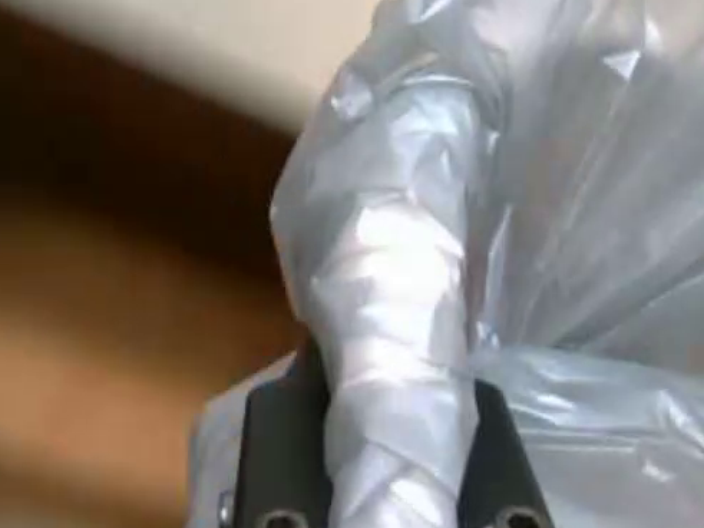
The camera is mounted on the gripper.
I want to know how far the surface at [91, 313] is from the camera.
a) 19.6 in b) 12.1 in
a)
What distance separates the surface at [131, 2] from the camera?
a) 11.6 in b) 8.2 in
a)
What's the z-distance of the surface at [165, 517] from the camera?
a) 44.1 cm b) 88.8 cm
a)
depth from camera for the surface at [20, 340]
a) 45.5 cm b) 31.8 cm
a)
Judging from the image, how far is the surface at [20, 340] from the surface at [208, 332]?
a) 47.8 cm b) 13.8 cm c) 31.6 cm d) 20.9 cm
b)
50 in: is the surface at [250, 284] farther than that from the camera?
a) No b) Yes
a)
